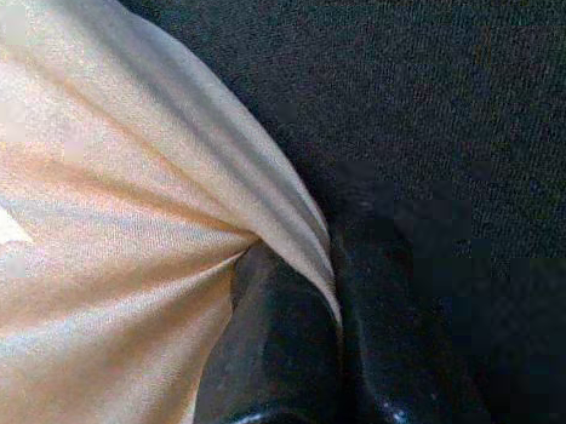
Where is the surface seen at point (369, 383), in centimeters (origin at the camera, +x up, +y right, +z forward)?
(-2.1, 1.0, 5.7)

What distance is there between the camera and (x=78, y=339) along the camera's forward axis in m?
0.078

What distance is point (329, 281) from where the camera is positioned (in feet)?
0.236

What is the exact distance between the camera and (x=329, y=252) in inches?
2.78

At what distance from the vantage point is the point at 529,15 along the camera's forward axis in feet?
0.220

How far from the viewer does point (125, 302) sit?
77mm

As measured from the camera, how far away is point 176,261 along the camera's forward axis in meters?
0.087

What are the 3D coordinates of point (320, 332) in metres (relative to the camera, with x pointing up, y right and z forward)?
(-0.016, 0.005, 0.063)

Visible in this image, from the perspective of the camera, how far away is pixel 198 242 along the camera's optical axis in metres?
0.087

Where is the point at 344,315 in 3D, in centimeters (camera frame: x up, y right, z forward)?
(-1.4, 0.9, 6.6)

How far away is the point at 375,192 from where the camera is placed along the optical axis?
0.094 meters

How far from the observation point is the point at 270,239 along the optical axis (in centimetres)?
7.7
